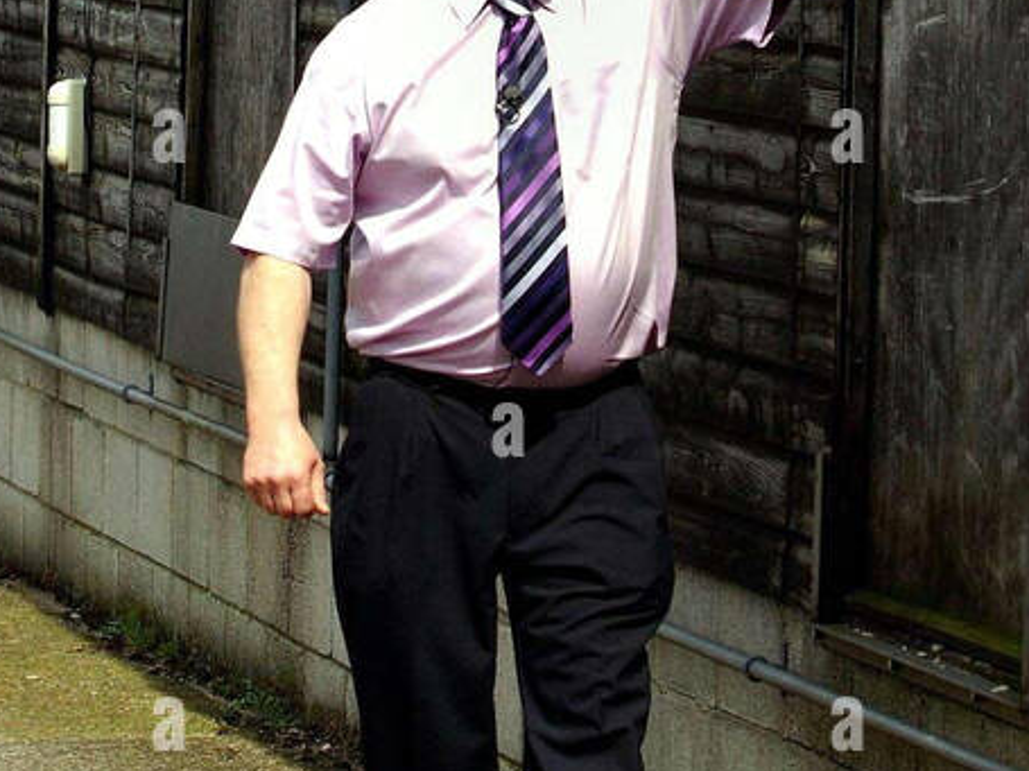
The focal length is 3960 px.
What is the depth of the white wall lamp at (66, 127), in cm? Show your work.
Endpoints: (66, 77), (66, 177)
Real size ≈ 30.9 cm
Apparent size = 177 - 77 = 100 px
Depth = focal length × real size / apparent size = 3960 × 30.9 / 100 = 1223.6 cm
